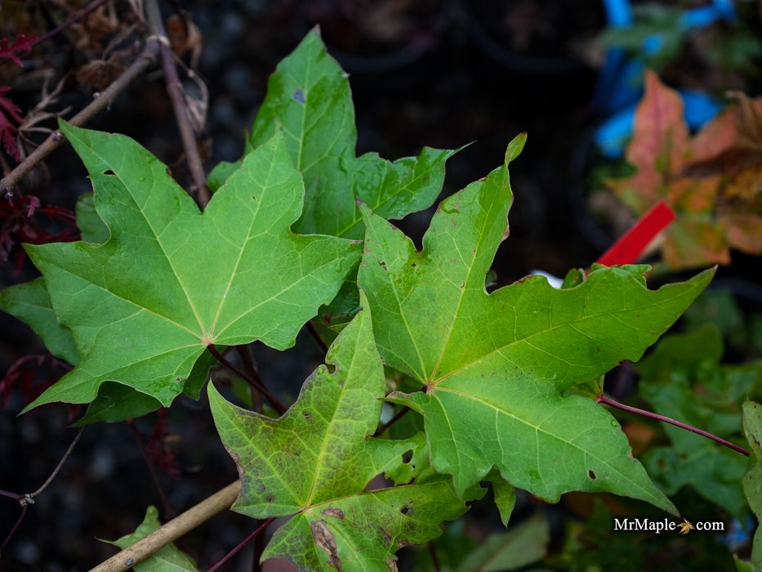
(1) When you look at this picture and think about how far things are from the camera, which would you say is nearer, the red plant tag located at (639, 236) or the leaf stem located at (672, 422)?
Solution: The leaf stem sits closer.
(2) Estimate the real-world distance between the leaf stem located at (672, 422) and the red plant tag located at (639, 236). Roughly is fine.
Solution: approx 8 cm
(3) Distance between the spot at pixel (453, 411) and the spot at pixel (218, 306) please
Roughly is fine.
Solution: That's roughly 9 cm.
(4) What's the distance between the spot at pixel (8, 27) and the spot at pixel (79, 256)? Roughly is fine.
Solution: About 15 cm.
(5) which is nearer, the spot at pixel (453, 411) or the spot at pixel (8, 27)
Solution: The spot at pixel (453, 411) is closest.
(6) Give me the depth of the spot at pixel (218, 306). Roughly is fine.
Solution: Roughly 28 cm from the viewpoint.
